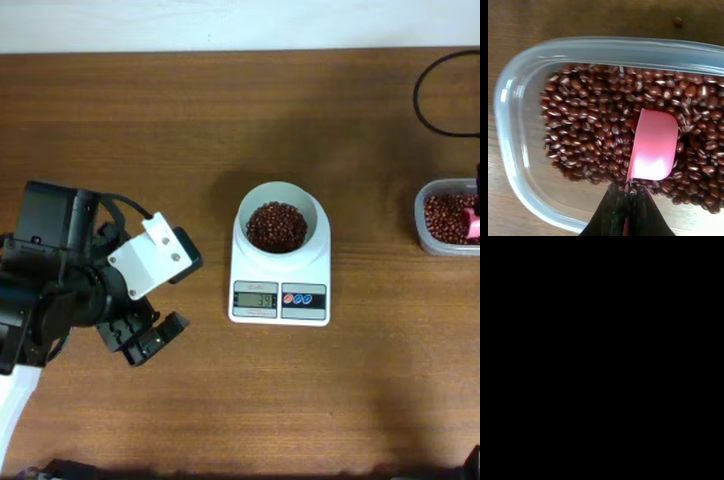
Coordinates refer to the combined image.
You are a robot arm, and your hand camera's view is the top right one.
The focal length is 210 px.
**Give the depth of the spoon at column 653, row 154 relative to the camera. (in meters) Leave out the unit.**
0.125

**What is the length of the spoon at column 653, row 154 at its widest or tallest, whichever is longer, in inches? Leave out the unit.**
1.7

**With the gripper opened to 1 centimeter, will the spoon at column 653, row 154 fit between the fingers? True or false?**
False.

